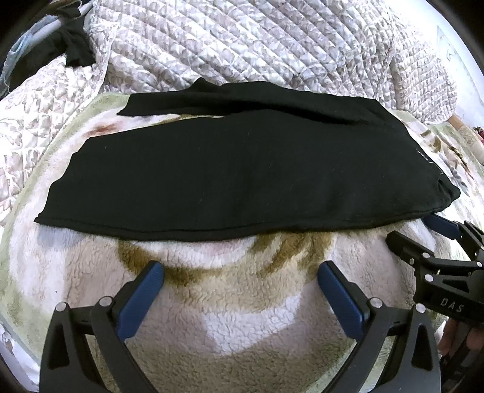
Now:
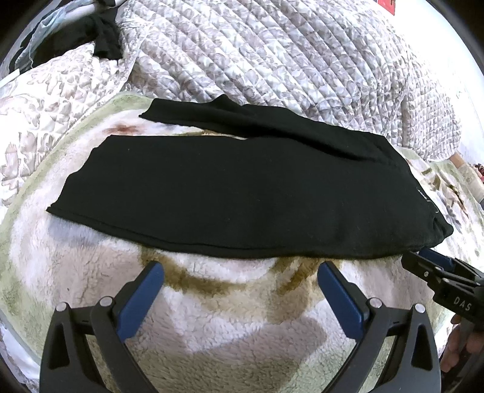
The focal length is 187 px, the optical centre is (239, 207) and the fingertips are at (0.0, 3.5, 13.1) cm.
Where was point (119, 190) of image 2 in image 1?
[96, 189]
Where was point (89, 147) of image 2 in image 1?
[70, 153]
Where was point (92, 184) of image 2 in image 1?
[73, 187]
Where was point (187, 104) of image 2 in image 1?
[164, 93]
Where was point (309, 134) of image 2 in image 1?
[294, 103]
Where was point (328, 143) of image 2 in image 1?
[316, 110]
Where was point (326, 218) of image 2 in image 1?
[313, 187]
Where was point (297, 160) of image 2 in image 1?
[279, 129]
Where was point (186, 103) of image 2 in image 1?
[163, 93]
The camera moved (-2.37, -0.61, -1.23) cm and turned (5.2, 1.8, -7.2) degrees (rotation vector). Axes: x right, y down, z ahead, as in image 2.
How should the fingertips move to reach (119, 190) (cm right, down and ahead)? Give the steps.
In image 1: (96, 189)
Lens distortion: too large to triangulate
Depth ~ 14.2 cm
Right of the camera ~ -10.8 cm
Down from the camera ~ -1.5 cm
Offset = (right, down, depth) - fingertips = (-10.8, -1.5, 14.2) - (0.0, 3.5, 13.1) = (-10.8, -5.0, 1.1) cm
Would closing now pinch that exact spot? no
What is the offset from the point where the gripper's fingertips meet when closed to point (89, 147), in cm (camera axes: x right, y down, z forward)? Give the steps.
In image 1: (70, 153)
Lens distortion: too large to triangulate
Depth ~ 17.5 cm
Right of the camera ~ -19.4 cm
Down from the camera ~ -7.8 cm
Offset = (right, down, depth) - fingertips = (-19.4, -7.8, 17.5) - (0.0, 3.5, 13.1) = (-19.4, -11.3, 4.4) cm
Would closing now pinch that exact spot? no
